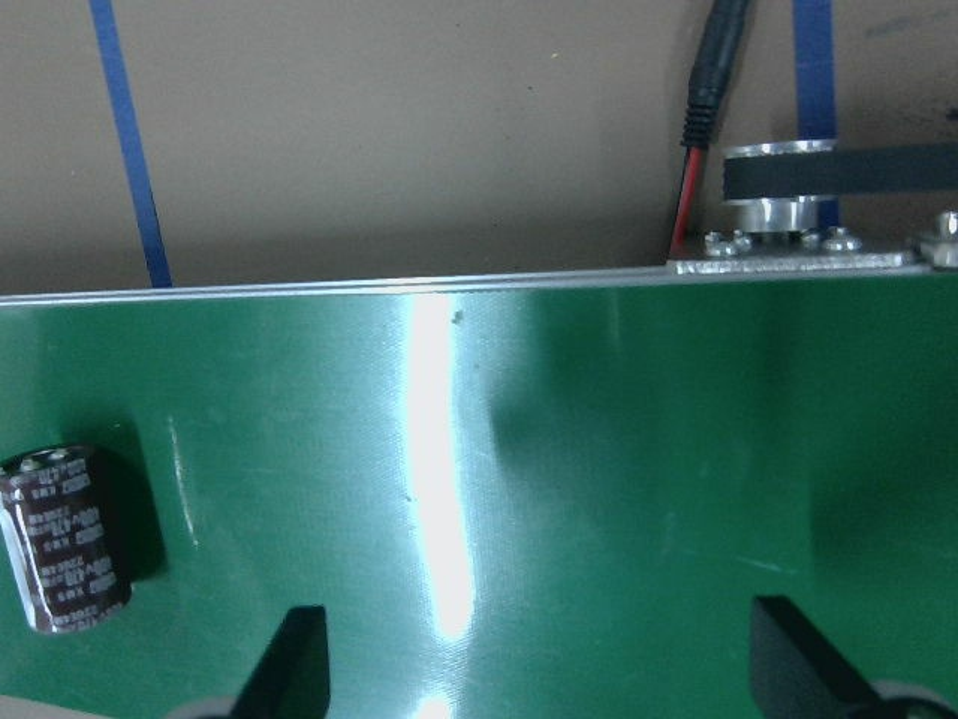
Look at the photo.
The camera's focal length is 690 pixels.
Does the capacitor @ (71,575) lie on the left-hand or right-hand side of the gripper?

Left.

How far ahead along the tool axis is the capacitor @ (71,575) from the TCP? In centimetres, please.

4.5 centimetres.

